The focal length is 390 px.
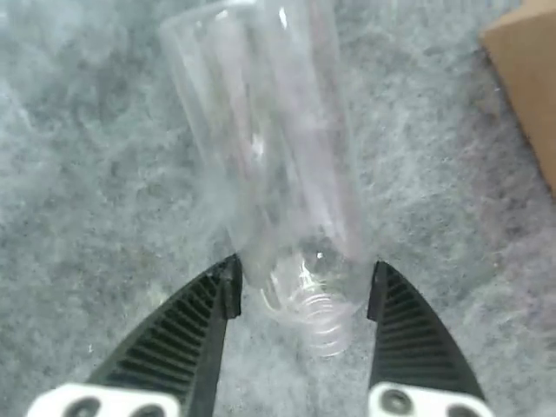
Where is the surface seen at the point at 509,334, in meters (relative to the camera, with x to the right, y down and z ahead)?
(0.091, 0.051, 0.160)

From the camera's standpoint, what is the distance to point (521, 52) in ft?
0.36

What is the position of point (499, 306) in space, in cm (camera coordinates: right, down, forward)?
(8.5, 3.9, 15.7)

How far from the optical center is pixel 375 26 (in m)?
0.13

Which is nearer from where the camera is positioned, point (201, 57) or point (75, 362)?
point (201, 57)

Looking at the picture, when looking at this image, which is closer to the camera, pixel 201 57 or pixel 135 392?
pixel 135 392

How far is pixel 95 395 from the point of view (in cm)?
7.3

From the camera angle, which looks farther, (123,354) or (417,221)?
(417,221)

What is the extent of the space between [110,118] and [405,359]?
0.378 ft

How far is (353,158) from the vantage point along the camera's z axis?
0.14 m

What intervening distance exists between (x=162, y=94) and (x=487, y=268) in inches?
5.34

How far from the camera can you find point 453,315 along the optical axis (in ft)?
0.51

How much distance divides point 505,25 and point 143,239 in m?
0.13

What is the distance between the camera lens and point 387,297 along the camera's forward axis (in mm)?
112

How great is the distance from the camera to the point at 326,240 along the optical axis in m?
0.13

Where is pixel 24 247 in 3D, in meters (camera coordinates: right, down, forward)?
(-0.093, 0.014, 0.140)

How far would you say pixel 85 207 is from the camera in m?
0.14

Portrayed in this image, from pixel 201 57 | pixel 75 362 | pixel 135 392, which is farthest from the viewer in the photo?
pixel 75 362

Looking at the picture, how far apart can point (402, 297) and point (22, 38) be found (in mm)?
142

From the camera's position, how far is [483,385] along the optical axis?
6.52 inches

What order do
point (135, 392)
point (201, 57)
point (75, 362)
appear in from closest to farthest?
point (135, 392), point (201, 57), point (75, 362)

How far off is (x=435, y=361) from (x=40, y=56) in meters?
0.14

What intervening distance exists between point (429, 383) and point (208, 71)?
4.19 inches
